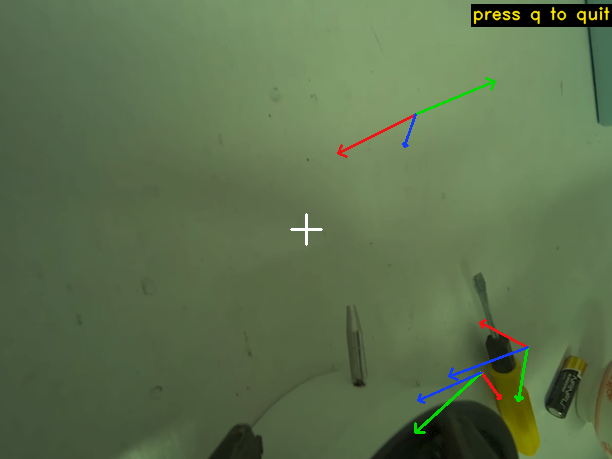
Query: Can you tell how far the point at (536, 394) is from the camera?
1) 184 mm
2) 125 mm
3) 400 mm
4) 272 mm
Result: 4
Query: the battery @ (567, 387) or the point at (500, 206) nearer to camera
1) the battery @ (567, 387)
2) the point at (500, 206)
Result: 2
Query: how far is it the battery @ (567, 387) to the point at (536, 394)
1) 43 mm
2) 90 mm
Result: 1
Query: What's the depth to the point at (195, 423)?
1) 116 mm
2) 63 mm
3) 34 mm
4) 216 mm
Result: 1
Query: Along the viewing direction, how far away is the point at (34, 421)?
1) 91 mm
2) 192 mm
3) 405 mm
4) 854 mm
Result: 1
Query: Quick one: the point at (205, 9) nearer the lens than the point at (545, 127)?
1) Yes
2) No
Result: 1
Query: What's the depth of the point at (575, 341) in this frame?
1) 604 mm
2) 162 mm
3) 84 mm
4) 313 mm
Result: 4
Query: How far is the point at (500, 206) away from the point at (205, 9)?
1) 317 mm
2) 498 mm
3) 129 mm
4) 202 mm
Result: 4
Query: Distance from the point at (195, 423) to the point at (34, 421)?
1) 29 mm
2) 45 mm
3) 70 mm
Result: 2
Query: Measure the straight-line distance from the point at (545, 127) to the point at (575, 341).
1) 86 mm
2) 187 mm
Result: 2
